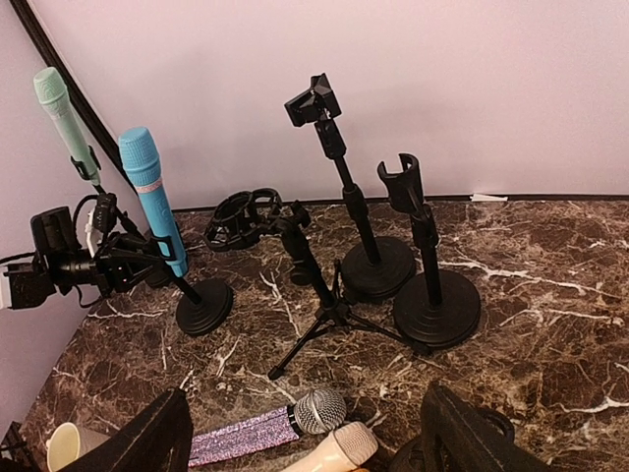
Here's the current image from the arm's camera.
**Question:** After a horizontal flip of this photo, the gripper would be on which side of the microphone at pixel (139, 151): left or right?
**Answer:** left

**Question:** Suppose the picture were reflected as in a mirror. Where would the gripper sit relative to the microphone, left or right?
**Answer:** left

